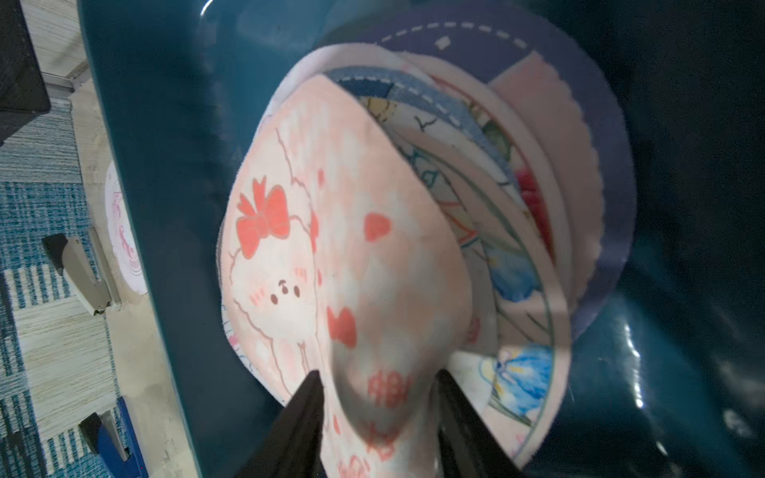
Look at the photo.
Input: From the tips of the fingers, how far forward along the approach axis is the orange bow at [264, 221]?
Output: around 0.069 m
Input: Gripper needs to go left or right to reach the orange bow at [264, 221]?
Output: left
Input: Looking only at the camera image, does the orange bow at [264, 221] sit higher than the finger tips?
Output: yes
